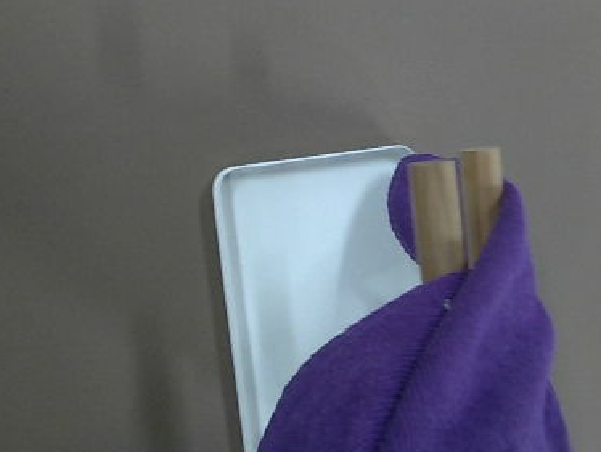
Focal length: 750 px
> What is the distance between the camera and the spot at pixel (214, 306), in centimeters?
34.9 centimeters
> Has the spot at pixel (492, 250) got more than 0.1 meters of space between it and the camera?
yes
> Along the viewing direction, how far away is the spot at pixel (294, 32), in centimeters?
35.4 centimeters
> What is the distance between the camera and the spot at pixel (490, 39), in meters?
0.399 meters
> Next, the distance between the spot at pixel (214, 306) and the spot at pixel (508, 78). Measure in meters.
0.203 meters
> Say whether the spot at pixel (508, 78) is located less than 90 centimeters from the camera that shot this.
yes
